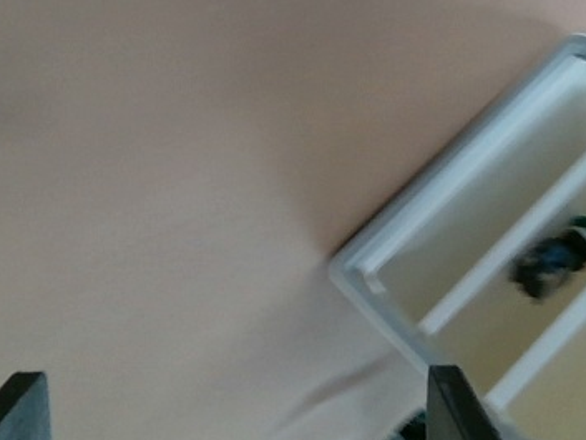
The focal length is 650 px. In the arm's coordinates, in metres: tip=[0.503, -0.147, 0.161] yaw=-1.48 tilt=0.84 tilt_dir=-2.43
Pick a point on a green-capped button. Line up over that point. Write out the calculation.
Green-capped button: pixel (555, 251)
Spot straight below the gripper: (34, 64)
Error right in the picture ≈ 0.311 m
Error up in the picture ≈ -0.250 m
Picture right, in the arm's axes = (cos(yaw), sin(yaw)) = (cos(-1.48), sin(-1.48)) = (0.091, -0.996)
Picture up, in the arm's axes = (-sin(yaw), cos(yaw)) = (0.996, 0.091)
Move = error right * picture right + error up * picture up = 0.311 * (0.091, -0.996) + (-0.250) * (0.996, 0.091) = (-0.221, -0.333) m
New position = tip + move = (0.503, -0.147) + (-0.221, -0.333) = (0.282, -0.480) m
Length of the move = sqrt((-0.221)^2 + (-0.333)^2) = 0.400 m
Lined up before moving (within 0.02 m)? 0.400 >= 0.02, so no
